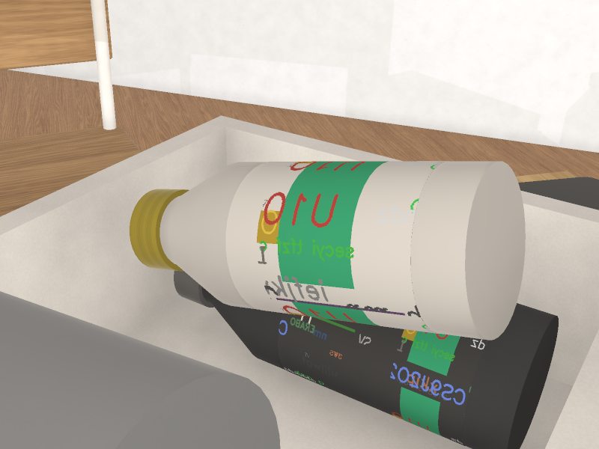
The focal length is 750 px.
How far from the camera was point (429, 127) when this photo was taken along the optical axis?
3.009 meters

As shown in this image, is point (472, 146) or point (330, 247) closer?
point (330, 247)

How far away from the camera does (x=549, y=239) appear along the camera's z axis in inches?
10.94

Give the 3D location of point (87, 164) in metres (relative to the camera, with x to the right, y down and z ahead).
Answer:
(-0.419, -0.119, 1.481)

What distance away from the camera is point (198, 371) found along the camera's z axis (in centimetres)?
14.0

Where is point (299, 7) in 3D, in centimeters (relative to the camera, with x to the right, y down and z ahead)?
(0.1, -86.3, 296.4)

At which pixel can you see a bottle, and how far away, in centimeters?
(349,241), 20.6 centimeters

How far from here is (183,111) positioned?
3.111 m

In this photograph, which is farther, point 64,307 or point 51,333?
point 64,307

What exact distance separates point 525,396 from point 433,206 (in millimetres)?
84

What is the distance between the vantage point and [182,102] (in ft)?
10.562

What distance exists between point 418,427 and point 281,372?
59 mm

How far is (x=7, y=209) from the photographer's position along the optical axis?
1299 millimetres

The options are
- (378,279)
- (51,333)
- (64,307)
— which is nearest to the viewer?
(51,333)

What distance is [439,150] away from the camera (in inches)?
110.60

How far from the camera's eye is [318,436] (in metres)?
0.269

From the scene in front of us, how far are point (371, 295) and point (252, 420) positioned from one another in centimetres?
6.4

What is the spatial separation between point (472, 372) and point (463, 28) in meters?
2.731
